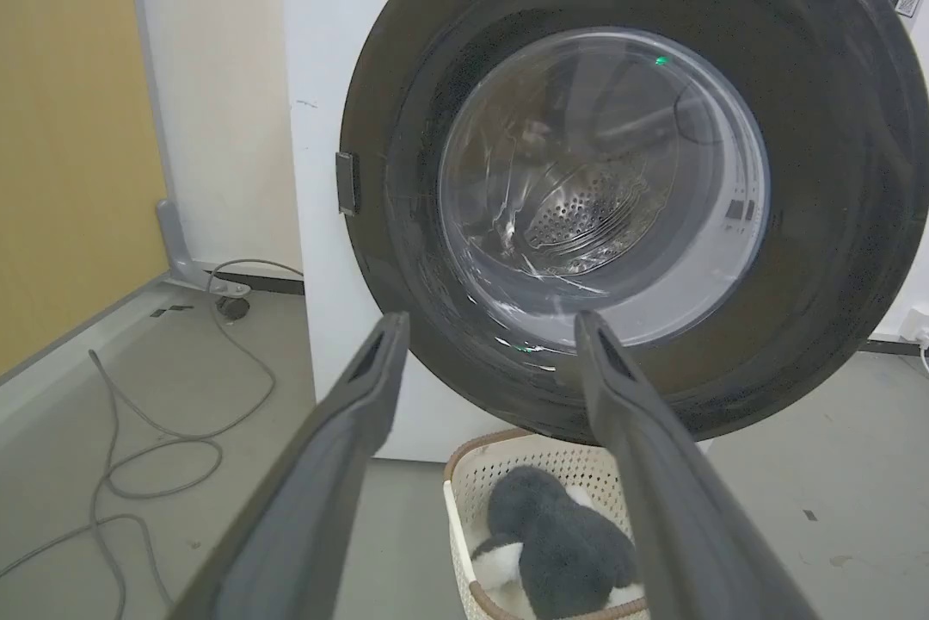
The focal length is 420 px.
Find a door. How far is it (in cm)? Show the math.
Pixel: (847, 214)
Edge pixels: (346, 222), (925, 222)
Apparent size = 925 - 346 = 579 px
Real size ~ 49.0 cm
Distance from the camera = focal length * real size / apparent size = 420 * 49.0 / 579 = 35.5 cm
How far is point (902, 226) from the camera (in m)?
0.286
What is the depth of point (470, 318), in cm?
50.6
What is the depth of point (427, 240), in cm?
47.5
